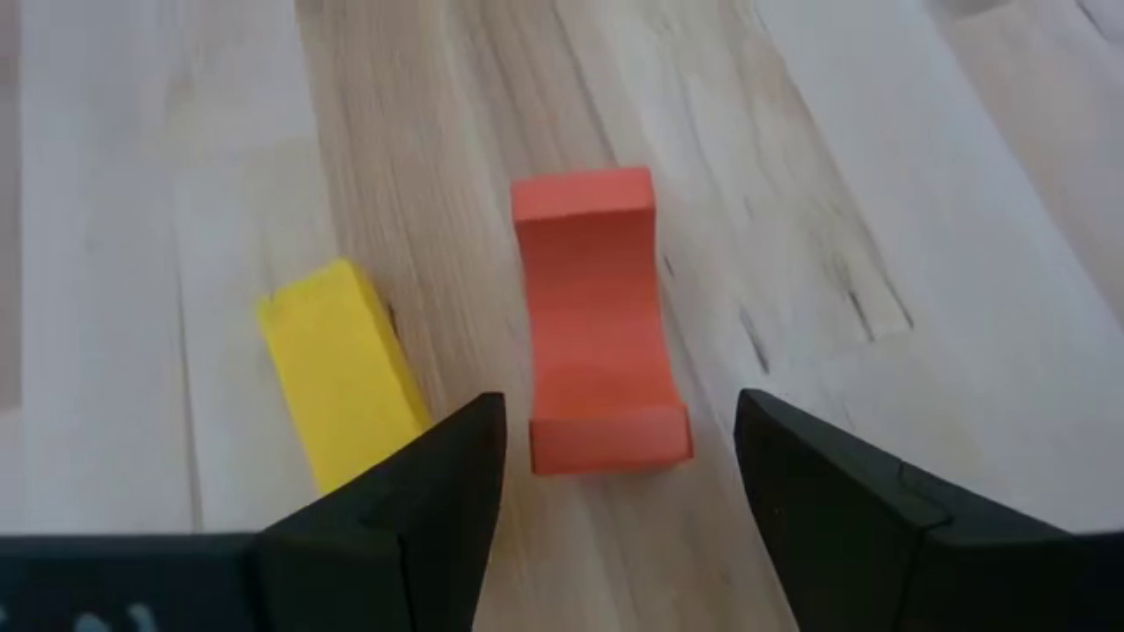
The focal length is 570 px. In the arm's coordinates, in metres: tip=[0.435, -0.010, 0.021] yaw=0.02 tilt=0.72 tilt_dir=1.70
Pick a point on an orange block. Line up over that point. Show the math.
Orange block: at (594, 316)
Where the gripper would land: (623, 420)
Gap right in the picture ≈ -0.006 m
Gap up in the picture ≈ 0.026 m
Picture right, in the arm's axes = (cos(yaw), sin(yaw)) = (cos(0.02), sin(0.02)) = (1.000, 0.020)
Picture up, in the arm's axes = (-sin(yaw), cos(yaw)) = (-0.020, 1.000)
Move = gap right × picture right + gap up × picture up = -0.006 × (1.000, 0.020) + 0.026 × (-0.020, 1.000) = (-0.007, 0.026) m
Target = tip + move = (0.435, -0.010) + (-0.007, 0.026) = (0.428, 0.016) m
Length of the move = √((-0.007)² + 0.026²) = 0.027 m
Lined up before the move (within 0.02 m)? 0.027 ≥ 0.02, so no
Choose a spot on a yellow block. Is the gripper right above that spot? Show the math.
Yellow block: at (343, 367)
Where the gripper would land: (623, 420)
Gap right in the picture ≈ -0.061 m
Gap up in the picture ≈ 0.013 m
Picture right, in the arm's axes = (cos(yaw), sin(yaw)) = (cos(0.02), sin(0.02)) = (1.000, 0.020)
Picture up, in the arm's axes = (-sin(yaw), cos(yaw)) = (-0.020, 1.000)
Move = gap right × picture right + gap up × picture up = -0.061 × (1.000, 0.020) + 0.013 × (-0.020, 1.000) = (-0.061, 0.012) m
Target = tip + move = (0.435, -0.010) + (-0.061, 0.012) = (0.374, 0.002) m
Length of the move = √((-0.061)² + 0.012²) = 0.062 m
Lined up (within 0.02 m)? 0.062 ≥ 0.02, so no
